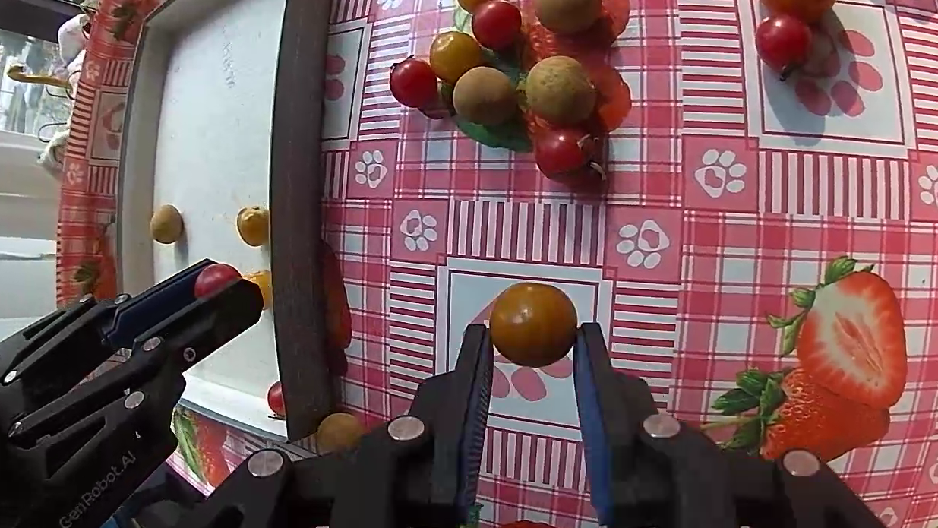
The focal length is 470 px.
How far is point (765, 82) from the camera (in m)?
0.158
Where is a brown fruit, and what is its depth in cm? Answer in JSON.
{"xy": [484, 93], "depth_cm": 17.3}
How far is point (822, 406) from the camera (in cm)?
14.6
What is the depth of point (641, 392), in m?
0.087
